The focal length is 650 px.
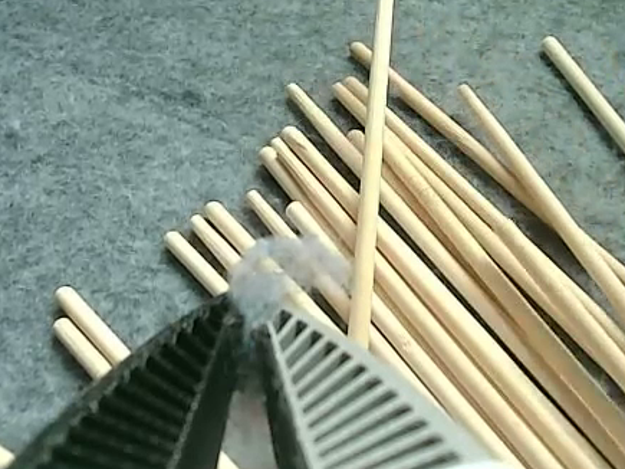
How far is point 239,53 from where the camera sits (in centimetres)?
23.1

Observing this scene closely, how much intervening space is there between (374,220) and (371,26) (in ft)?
0.295

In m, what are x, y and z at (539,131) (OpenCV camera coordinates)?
(0.077, -0.035, 0.222)

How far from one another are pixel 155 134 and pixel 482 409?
0.427ft

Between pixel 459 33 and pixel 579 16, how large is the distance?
0.160 feet

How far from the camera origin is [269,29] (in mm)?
238

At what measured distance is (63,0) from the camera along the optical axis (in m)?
0.240

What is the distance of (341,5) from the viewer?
24.6 centimetres

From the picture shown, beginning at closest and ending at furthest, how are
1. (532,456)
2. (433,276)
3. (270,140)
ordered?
(532,456) → (433,276) → (270,140)

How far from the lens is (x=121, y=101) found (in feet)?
0.717

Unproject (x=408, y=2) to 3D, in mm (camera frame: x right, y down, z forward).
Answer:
(37, -90, 248)

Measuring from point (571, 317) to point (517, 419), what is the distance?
0.035m

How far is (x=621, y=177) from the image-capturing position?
0.215 metres

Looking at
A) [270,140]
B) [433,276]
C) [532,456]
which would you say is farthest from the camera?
[270,140]

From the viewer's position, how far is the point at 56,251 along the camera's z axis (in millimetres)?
191

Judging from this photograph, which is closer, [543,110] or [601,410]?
[601,410]

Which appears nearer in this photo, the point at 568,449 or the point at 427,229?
the point at 568,449

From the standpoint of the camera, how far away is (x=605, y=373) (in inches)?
7.26

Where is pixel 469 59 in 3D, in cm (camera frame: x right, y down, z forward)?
(5.7, -6.4, 23.6)

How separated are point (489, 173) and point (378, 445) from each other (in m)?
0.141

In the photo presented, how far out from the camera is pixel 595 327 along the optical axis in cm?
18.4
